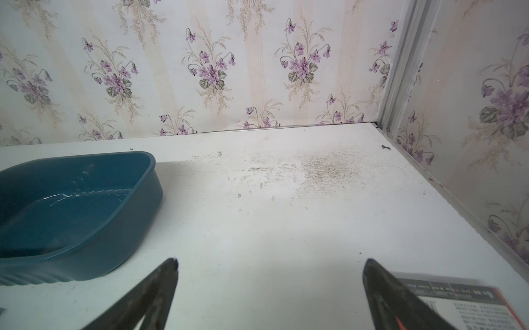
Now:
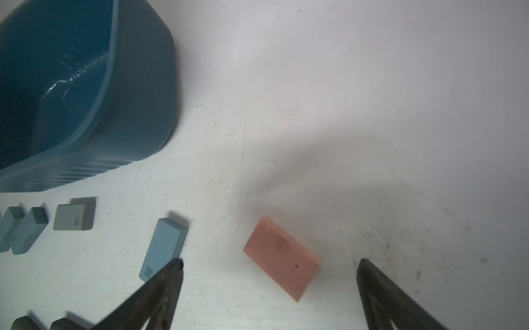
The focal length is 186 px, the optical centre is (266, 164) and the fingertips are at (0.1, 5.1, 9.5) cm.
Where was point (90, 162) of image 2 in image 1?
[40, 272]
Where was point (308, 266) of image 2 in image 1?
out of view
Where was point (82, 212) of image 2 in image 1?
out of view
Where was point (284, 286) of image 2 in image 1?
out of view
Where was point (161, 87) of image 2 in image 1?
[135, 230]
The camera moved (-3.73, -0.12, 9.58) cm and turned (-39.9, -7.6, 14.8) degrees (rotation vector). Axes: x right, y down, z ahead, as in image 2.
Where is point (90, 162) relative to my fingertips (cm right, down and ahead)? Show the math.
Match in image 1: (40, 272)
Lens distortion: small, but non-square pixels can throw off triangulation
Estimated depth ≈ 14.5 cm
Right of the camera = (x - centre x) · depth / focal length = (90 - 266) · 14.5 / 186 = -13.7 cm
Down from the camera = (y - centre y) · depth / focal length = (162 - 164) · 14.5 / 186 = -0.2 cm
Offset = (right, down, depth) - fingertips = (-13.7, -0.2, 14.5) - (0.1, 5.1, 9.5) = (-13.8, -5.3, 5.0) cm
Between the fingers? no
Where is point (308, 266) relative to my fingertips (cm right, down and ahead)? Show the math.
Match in image 1: out of view, so can't triangulate
Estimated depth ≈ 10.9 cm
Right of the camera ≈ 2.5 cm
Down from the camera ≈ 5.6 cm
Offset = (right, down, depth) - fingertips = (2.5, 5.6, 10.9) - (0.1, 5.1, 9.5) = (2.4, 0.5, 1.4) cm
Between the fingers? maybe
